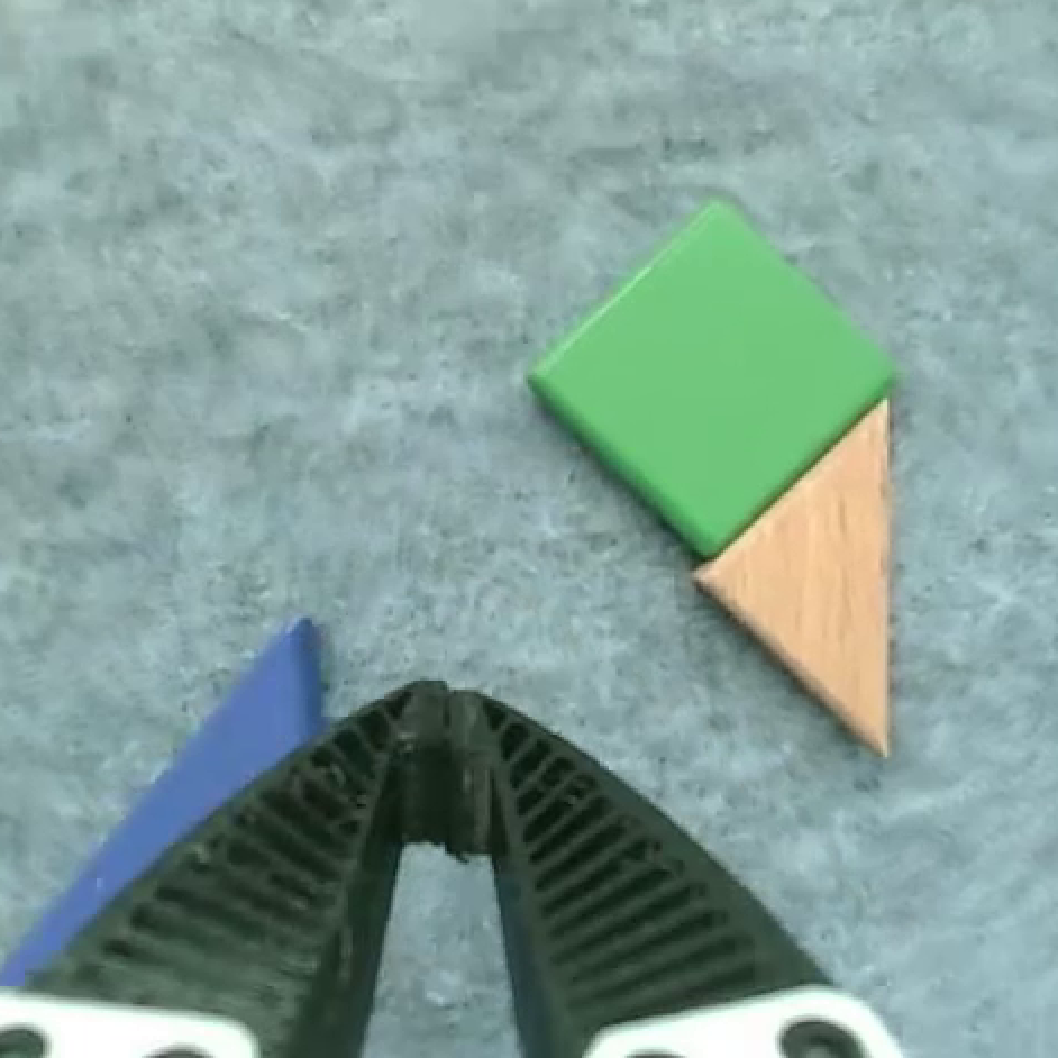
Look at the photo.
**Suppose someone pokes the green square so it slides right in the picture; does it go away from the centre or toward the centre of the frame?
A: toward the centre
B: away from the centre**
B: away from the centre

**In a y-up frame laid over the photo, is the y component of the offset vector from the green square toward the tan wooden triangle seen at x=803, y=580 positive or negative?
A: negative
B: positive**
A: negative

